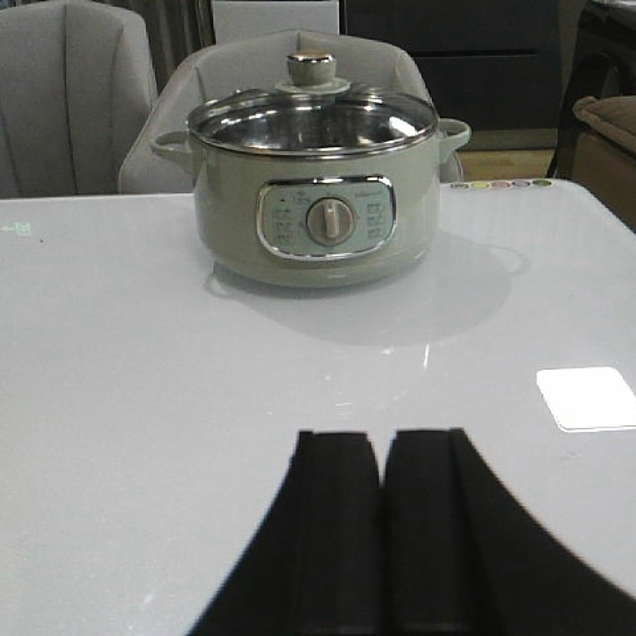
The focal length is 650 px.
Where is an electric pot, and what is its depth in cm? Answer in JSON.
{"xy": [313, 168], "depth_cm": 53.6}
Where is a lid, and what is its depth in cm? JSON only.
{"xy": [318, 115], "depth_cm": 61.3}
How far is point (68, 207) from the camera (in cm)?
79.8
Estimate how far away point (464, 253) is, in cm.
69.5
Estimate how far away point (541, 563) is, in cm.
7.9
